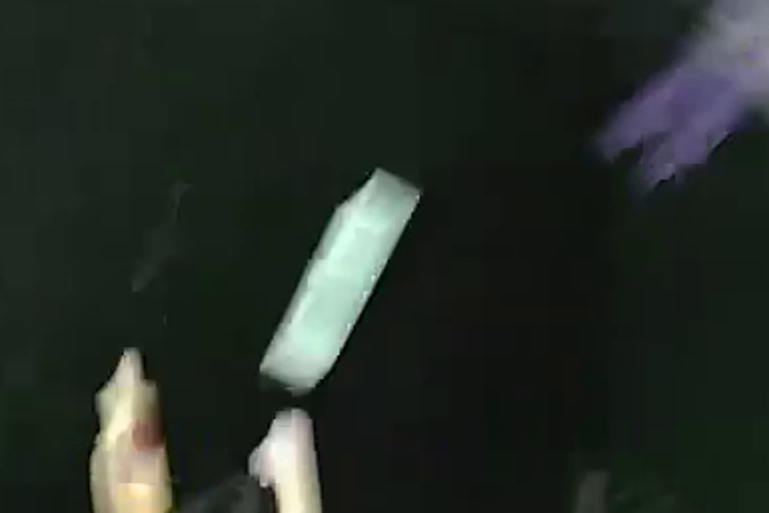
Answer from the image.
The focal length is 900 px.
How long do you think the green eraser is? 0.071 metres
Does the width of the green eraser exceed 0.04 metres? no
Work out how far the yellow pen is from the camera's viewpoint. 0.239 metres
